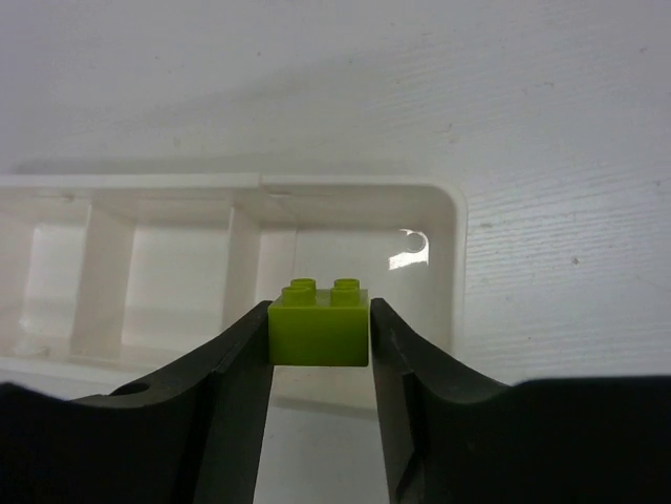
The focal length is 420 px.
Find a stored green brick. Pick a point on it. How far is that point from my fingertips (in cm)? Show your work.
Where the fingertips would meet: at (322, 308), depth ≈ 14.9 cm
Stored green brick: at (318, 326), depth ≈ 12.7 cm
Forward = object depth − fingertip depth = 12.7 − 14.9 = -2.2 cm
Right of the fingertips ≈ -0.1 cm
Down from the fingertips ≈ 0.2 cm
Distance = √(forward² + right² + down²) = √((-2.2)² + (-0.1)² + 0.2²) = 2.2 cm
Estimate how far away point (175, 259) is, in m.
0.252
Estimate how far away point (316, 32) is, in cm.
25.7
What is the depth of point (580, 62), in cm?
22.1
